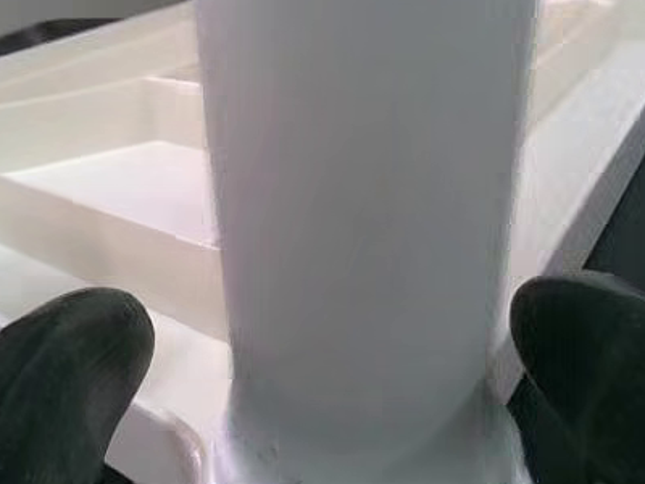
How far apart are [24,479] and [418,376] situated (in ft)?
0.14

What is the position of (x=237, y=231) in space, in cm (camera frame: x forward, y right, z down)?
(7.4, -1.0, -0.1)

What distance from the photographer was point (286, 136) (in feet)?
0.21

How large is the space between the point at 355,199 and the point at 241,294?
2.1cm

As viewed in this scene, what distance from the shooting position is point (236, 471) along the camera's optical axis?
84mm

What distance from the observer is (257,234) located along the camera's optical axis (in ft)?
0.23

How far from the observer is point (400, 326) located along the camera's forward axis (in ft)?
0.23

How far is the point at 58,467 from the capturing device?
0.07 metres

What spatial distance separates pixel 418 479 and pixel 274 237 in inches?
1.35

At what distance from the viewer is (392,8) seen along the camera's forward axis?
59 millimetres

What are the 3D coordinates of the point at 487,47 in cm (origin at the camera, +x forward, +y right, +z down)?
(6.3, 1.6, -1.8)

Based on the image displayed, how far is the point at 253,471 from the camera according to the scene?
8.2 cm

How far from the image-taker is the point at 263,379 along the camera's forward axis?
0.258 feet

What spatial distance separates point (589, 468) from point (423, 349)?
0.03 metres

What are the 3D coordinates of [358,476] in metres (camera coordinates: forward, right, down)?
(0.077, 0.004, 0.027)

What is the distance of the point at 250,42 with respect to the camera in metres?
0.06

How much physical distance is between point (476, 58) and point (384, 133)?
0.01 m
